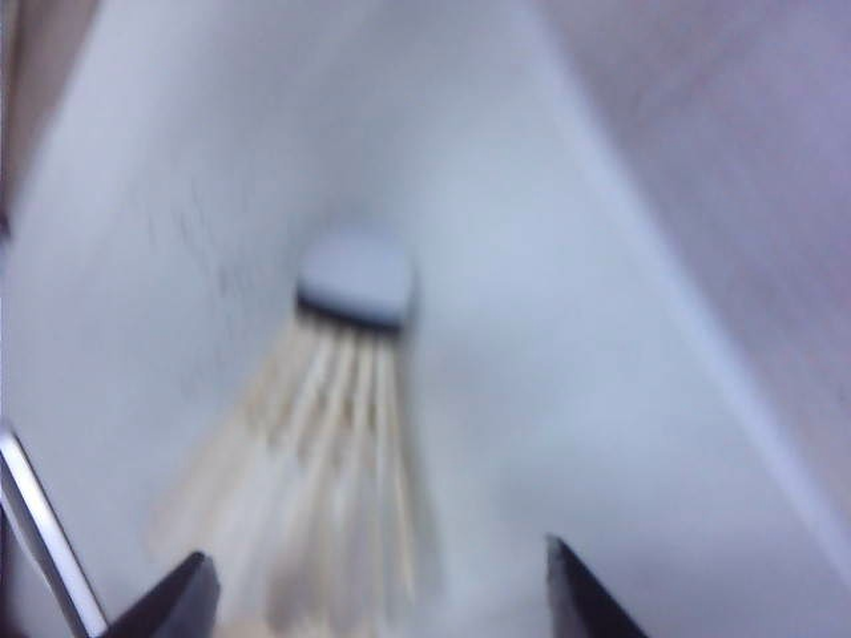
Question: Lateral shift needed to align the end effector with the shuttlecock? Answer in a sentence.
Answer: That's 0.036 m to the left.

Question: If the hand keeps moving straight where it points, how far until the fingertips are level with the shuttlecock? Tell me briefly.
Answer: Looks like 0.075 m.

